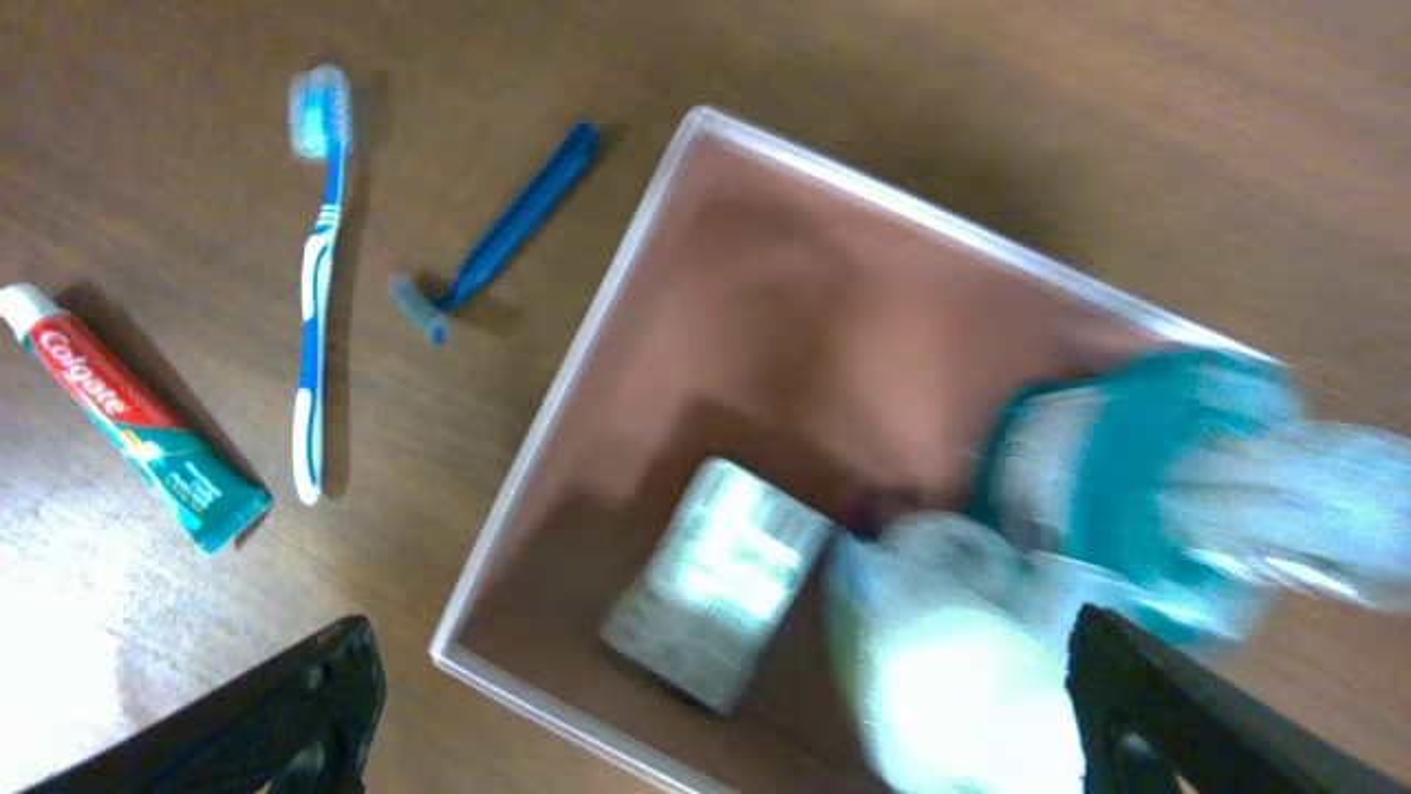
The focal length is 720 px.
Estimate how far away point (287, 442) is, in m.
0.318
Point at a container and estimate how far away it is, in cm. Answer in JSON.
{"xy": [821, 329], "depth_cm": 30.9}
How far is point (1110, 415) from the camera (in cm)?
20.2
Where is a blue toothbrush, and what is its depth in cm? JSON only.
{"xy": [320, 95], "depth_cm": 31.8}
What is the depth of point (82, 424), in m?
0.323
